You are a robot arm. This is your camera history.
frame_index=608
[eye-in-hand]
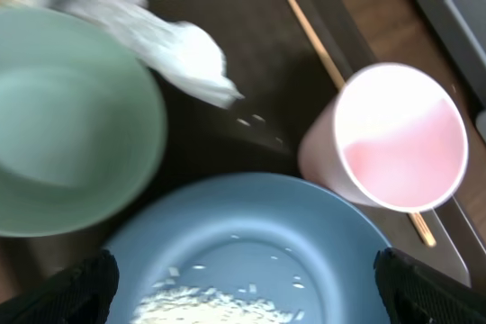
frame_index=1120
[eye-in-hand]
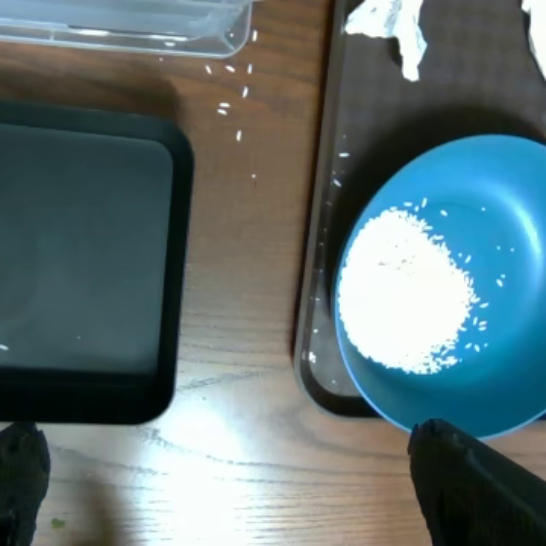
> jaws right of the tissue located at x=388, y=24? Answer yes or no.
no
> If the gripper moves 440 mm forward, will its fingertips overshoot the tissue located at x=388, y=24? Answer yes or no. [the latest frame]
yes
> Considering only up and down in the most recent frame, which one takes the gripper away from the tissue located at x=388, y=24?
down
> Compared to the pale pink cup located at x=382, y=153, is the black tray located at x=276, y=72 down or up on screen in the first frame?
up
